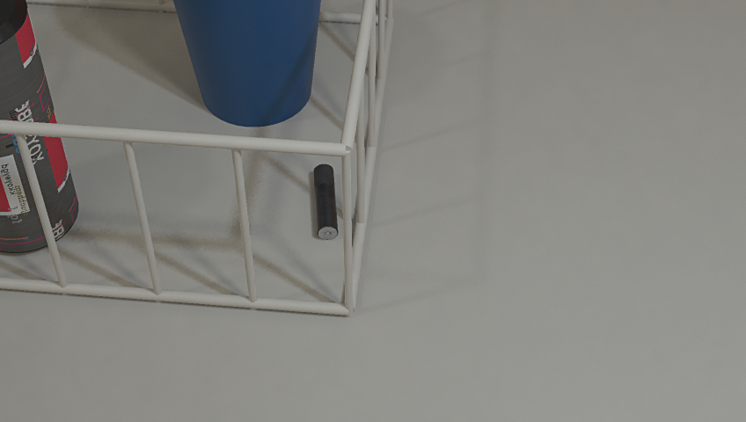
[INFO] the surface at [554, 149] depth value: 65.1 centimeters
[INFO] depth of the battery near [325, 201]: 61.0 centimeters
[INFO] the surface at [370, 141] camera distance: 64.0 centimeters
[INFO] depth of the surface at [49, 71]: 69.3 centimeters
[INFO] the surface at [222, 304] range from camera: 57.4 centimeters
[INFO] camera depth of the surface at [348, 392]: 54.5 centimeters
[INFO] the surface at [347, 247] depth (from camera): 53.6 centimeters
